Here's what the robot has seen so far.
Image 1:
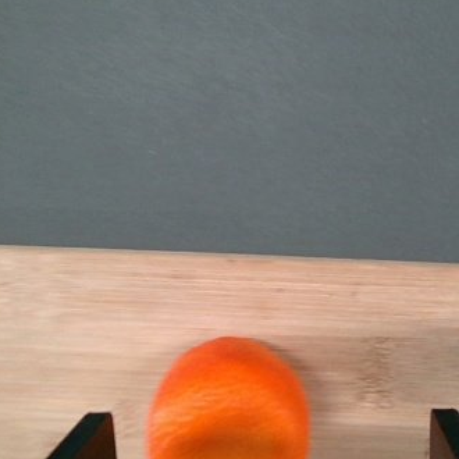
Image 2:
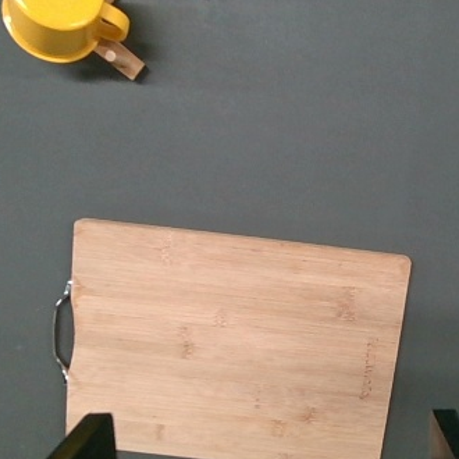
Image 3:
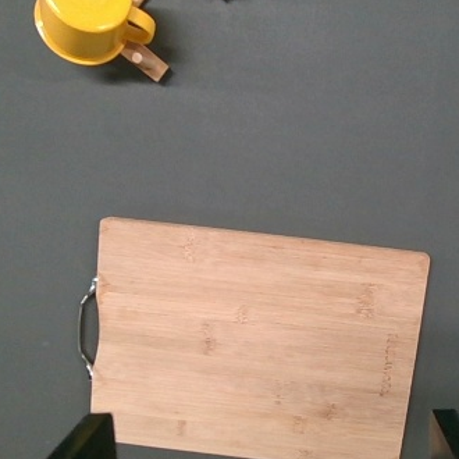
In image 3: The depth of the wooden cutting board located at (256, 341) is 21.7 inches.
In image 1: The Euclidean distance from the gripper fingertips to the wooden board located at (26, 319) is 6.4 inches.
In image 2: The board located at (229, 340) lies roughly 15.2 inches from the fingertips.
